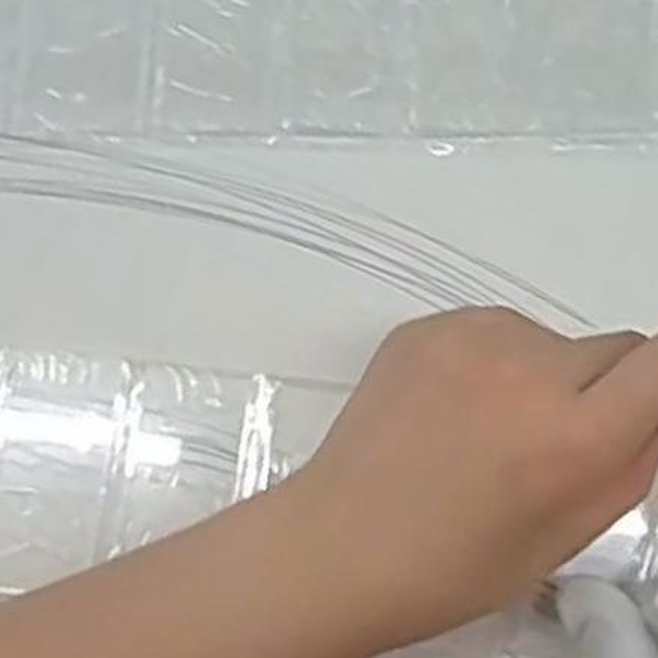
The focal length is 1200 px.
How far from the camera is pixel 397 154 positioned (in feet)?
1.374

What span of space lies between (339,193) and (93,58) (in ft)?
0.336

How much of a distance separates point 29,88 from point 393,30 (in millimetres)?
132

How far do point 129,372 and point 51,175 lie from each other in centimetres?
7.5

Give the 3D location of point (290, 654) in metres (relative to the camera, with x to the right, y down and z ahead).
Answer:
(-0.010, 0.089, 0.339)

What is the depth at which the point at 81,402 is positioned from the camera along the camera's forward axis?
412mm

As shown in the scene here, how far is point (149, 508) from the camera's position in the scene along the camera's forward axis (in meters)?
0.410

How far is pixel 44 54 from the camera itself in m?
0.434

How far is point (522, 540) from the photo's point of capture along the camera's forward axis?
1.101ft

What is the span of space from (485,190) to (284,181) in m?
0.071

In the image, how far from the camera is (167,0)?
434 mm

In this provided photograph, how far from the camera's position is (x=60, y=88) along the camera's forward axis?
43.3 cm

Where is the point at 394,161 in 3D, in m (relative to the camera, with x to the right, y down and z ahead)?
(0.023, -0.059, 0.419)

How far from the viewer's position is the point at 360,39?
426 millimetres

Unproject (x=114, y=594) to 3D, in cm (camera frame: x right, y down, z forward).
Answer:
(-6.0, 7.4, 34.9)

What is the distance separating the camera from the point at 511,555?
0.338 m
